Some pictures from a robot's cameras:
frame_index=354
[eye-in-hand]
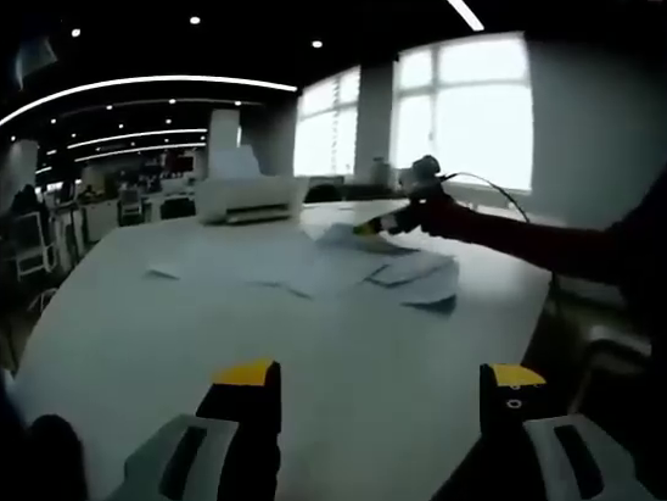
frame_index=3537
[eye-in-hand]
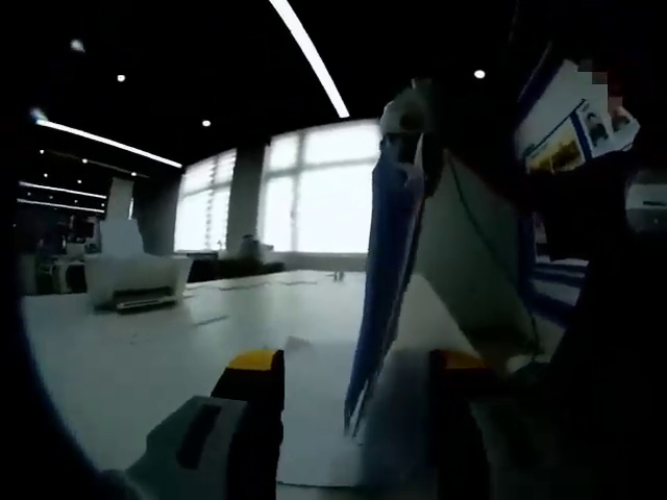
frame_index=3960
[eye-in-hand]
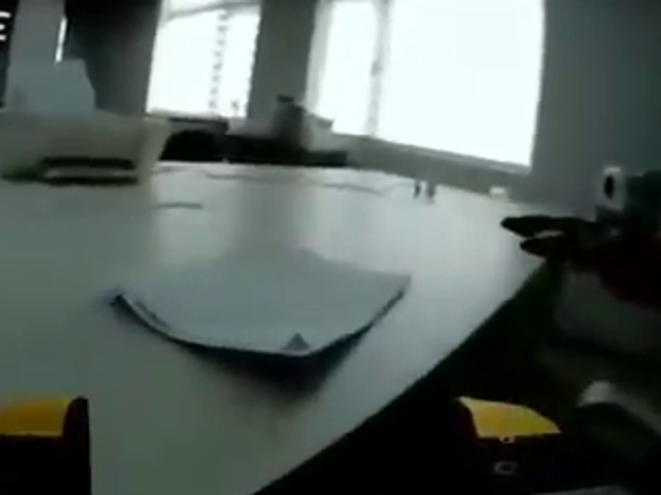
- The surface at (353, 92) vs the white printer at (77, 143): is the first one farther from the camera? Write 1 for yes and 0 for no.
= 1
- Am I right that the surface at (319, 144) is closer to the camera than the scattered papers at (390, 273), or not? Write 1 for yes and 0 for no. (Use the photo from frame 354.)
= 0
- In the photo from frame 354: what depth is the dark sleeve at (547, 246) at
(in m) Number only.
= 0.294
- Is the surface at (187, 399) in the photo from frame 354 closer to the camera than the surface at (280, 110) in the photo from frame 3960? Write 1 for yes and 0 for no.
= 1
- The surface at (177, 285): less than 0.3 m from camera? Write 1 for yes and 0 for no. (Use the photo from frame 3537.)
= 0
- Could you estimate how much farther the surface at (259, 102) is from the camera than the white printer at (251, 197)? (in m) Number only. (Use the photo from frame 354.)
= 3.967
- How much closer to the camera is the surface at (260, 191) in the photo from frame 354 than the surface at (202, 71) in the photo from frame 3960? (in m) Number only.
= 3.022
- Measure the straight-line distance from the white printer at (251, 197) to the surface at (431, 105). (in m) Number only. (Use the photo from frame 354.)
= 2.533
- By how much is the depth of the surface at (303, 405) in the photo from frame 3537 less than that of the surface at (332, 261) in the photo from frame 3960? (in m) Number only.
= 0.409
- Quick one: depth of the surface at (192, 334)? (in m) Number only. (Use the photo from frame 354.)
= 0.223
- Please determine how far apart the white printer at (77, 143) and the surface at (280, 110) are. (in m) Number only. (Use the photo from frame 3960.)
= 2.014
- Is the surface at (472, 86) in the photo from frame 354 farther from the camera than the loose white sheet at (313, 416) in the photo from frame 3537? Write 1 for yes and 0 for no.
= 1
